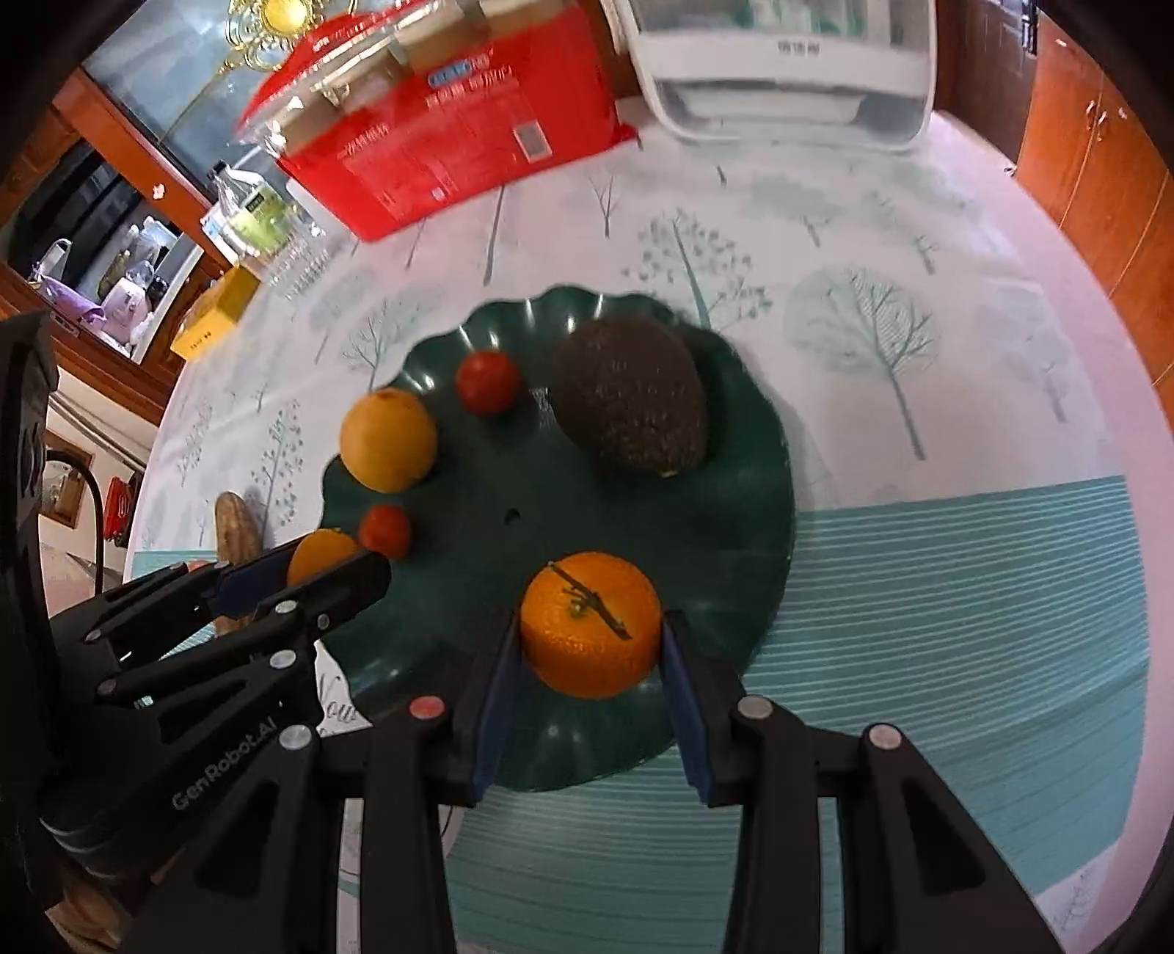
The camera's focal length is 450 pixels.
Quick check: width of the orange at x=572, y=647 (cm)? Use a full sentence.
The width of the orange at x=572, y=647 is 3.6 centimeters.
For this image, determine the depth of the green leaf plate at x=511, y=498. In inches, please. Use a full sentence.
In this image, the depth of the green leaf plate at x=511, y=498 is roughly 8.3 inches.
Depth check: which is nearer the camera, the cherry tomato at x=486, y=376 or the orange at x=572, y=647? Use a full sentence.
Of the orange at x=572, y=647 and the cherry tomato at x=486, y=376, the one nearer the lens is the orange.
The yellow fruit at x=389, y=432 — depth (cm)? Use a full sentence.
From where the picture was taken, the yellow fruit at x=389, y=432 is about 19.7 centimeters away.
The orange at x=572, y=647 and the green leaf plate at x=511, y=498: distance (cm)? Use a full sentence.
The real-world distance between the orange at x=572, y=647 and the green leaf plate at x=511, y=498 is approximately 11.6 centimeters.
